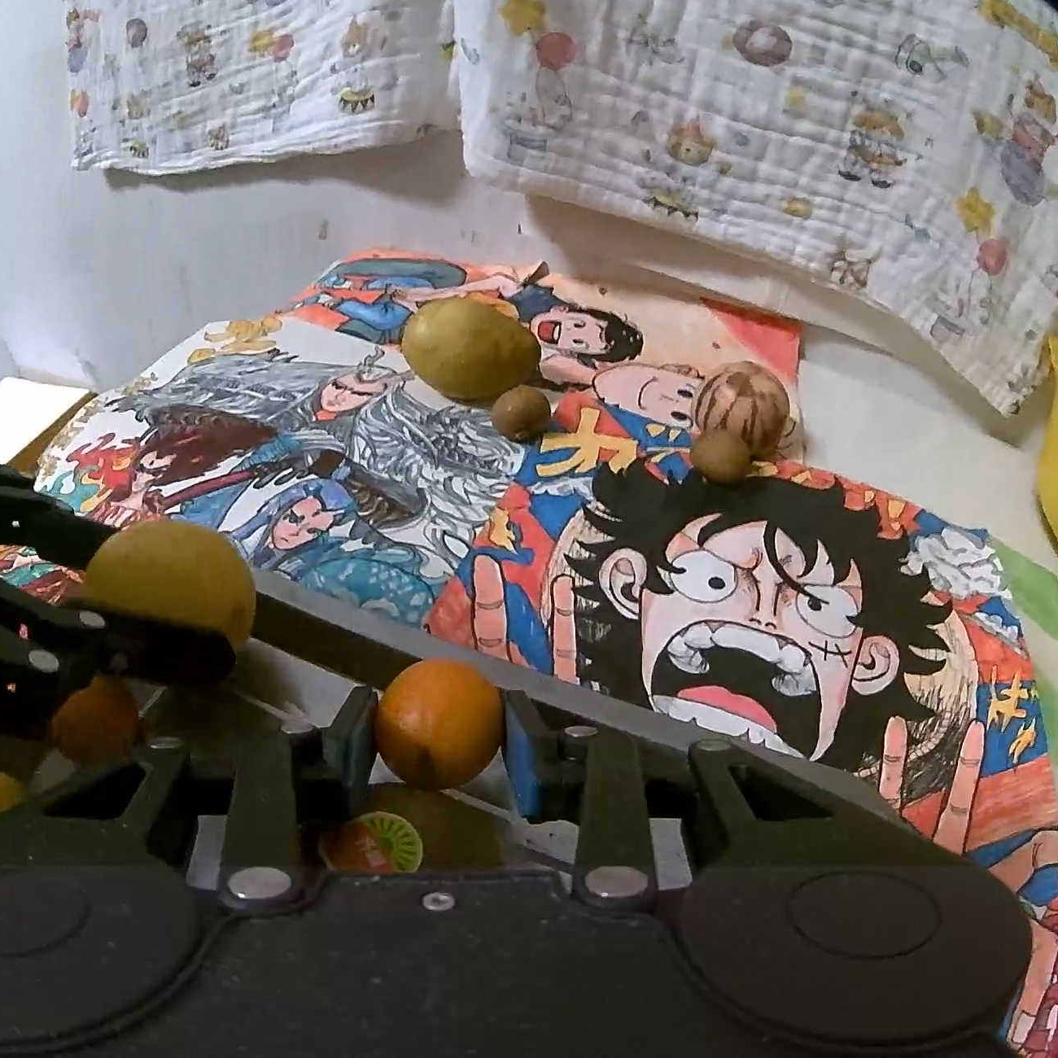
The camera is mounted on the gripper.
Q: To place the brown fruit seen at (520, 413) at the yellow fruit seen at (163, 570), which direction across the image would it travel, left or right?
A: left
Q: In terms of the image's left and right, which way does the yellow fruit seen at (163, 570) go to reach the orange fruit seen at (439, 721)?
A: right
Q: Which way in the image, up or down, should the robot move the orange fruit seen at (439, 721) to put it at the brown fruit seen at (520, 413)?
A: up
Q: is a 5cm opening between the fingers wide enough for the orange fruit seen at (439, 721)?
A: Yes
Q: The brown fruit seen at (520, 413) is the target. Does the yellow fruit seen at (163, 570) need to go farther from the camera or closer to it to reach it? Answer with one word.
A: farther
Q: To be at the orange fruit seen at (439, 721), must the brown fruit seen at (520, 413) go farther from the camera or closer to it?
A: closer
Q: Is the brown fruit seen at (520, 413) narrow enough to grasp if the fingers open to 4.2cm?
A: Yes
